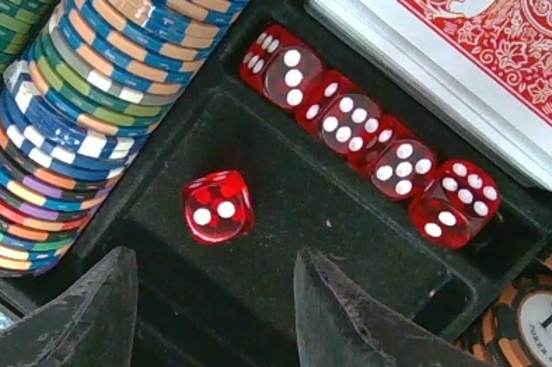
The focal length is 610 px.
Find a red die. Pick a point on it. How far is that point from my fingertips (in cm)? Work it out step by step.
Where the fingertips would meet: at (215, 259), depth ≈ 14.9 cm
Red die: at (219, 212), depth ≈ 17.3 cm
Ahead = object depth − fingertip depth = 17.3 − 14.9 = 2.4 cm
Right of the fingertips ≈ 0.1 cm
Down from the fingertips ≈ -1.1 cm
Straight-line distance = √(ahead² + right² + down²) = √(2.4² + 0.1² + (-1.1)²) = 2.6 cm
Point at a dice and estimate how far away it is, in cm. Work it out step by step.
Location: (454, 210)
Opposite edges: (426, 238), (483, 171)
Apparent size = √((483 − 426)² + (238 − 171)²) = 88 px
Physical size ≈ 2.4 cm
Depth = focal length × physical size / apparent size = 610 × 2.4 / 88 = 16.6 cm
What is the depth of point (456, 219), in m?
0.159
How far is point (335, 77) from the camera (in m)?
0.163
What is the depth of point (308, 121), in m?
0.164
